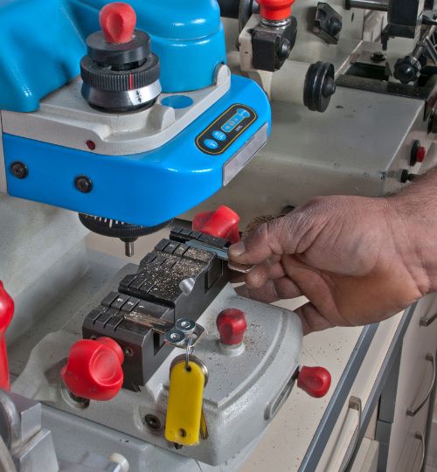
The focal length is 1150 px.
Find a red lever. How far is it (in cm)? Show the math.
Location: (94, 369)
Opposite edges: (81, 397), (108, 337)
Apparent size = √((108 − 81)² + (397 − 337)²) = 66 px
Actual size ≈ 4.5 cm
Distance from the camera = focal length × actual size ÷ apparent size = 1150 × 4.5 ÷ 66 = 78.4 cm
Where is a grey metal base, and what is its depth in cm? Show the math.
Location: (125, 415)
Opposite edges: (15, 381), (290, 384)
Apparent size = √((290 − 15)² + (384 − 381)²) = 275 px
Actual size ≈ 20.5 cm
Distance from the camera = focal length × actual size ÷ apparent size = 1150 × 20.5 ÷ 275 = 85.7 cm
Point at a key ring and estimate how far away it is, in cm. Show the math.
Location: (189, 350)
Opposite edges: (185, 370), (193, 333)
Apparent size = √((193 − 185)² + (370 − 333)²) = 38 px
Actual size ≈ 2.6 cm
Distance from the camera = focal length × actual size ÷ apparent size = 1150 × 2.6 ÷ 38 = 78.7 cm
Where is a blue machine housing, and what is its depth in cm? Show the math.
Location: (136, 173)
Opposite edges: (10, 194), (267, 123)
Apparent size = √((267 − 10)² + (194 − 123)²) = 267 px
Actual size ≈ 18.5 cm
Distance from the camera = focal length × actual size ÷ apparent size = 1150 × 18.5 ÷ 267 = 79.7 cm
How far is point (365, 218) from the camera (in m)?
1.03
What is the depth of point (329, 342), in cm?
105.1
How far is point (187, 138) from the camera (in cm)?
80.2
